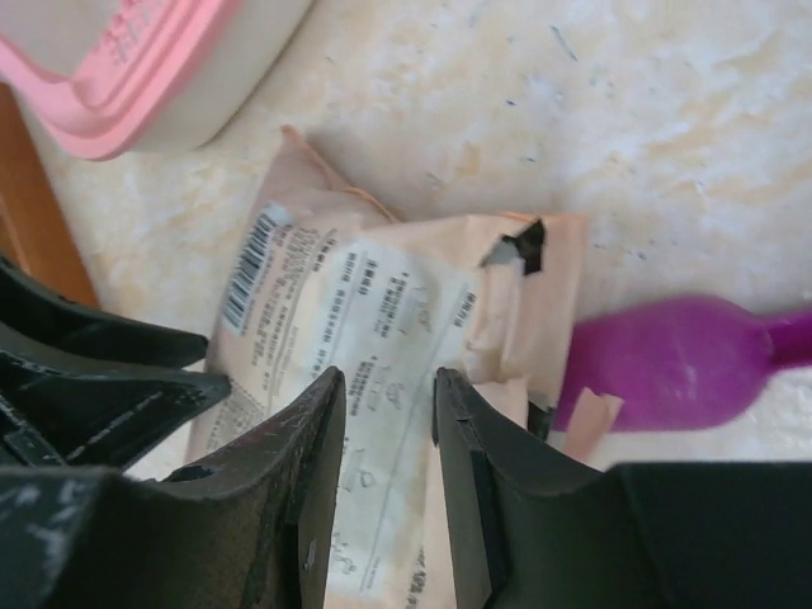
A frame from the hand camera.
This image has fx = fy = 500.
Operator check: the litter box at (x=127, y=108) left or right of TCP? left
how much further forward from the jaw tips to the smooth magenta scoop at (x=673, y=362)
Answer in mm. 29
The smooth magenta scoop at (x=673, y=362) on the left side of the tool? nope
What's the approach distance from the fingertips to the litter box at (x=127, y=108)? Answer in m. 0.197
